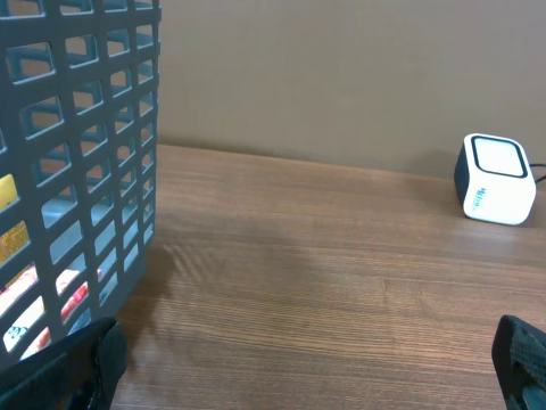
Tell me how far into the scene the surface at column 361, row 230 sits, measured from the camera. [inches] 17.8 in
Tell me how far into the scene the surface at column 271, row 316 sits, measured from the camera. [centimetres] 32.6 cm
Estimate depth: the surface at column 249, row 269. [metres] 0.378 m
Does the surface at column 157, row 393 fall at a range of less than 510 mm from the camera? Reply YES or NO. YES
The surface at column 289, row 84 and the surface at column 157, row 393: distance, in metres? 0.467 m
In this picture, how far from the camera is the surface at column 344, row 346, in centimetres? 30.0 cm
